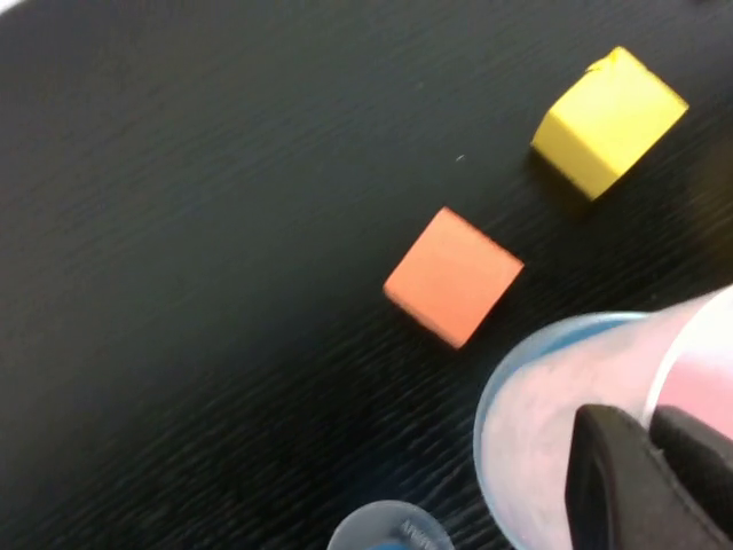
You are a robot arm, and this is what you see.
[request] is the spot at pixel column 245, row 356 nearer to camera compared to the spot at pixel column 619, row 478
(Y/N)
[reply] N
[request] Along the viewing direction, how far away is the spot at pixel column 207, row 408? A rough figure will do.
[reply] around 31 centimetres
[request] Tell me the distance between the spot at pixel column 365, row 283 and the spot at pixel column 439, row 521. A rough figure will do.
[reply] around 11 centimetres
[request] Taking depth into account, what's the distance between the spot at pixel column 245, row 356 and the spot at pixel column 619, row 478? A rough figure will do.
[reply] around 24 centimetres
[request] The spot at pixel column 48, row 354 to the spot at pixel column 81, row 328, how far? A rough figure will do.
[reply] around 2 centimetres
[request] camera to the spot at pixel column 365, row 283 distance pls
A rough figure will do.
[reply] around 32 centimetres
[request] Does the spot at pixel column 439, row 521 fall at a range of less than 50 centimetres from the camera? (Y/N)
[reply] Y
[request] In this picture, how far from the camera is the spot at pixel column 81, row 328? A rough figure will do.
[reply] around 32 centimetres
